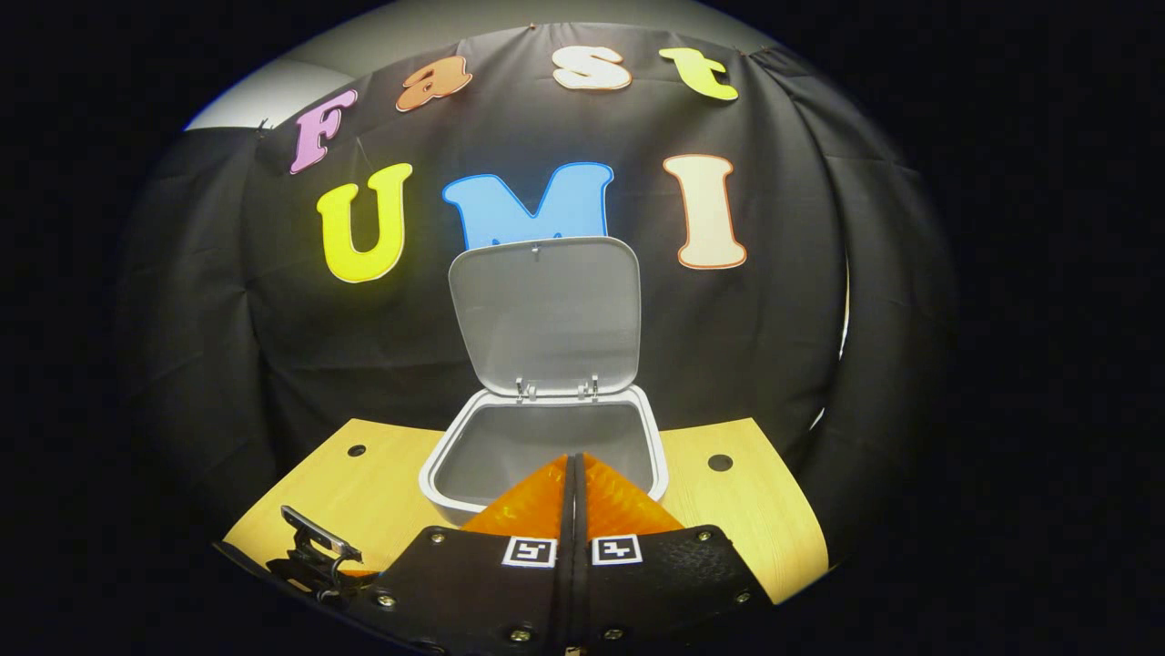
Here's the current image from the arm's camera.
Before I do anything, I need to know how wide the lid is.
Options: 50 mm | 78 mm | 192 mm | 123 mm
192 mm

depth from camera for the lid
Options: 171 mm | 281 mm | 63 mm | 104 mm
281 mm

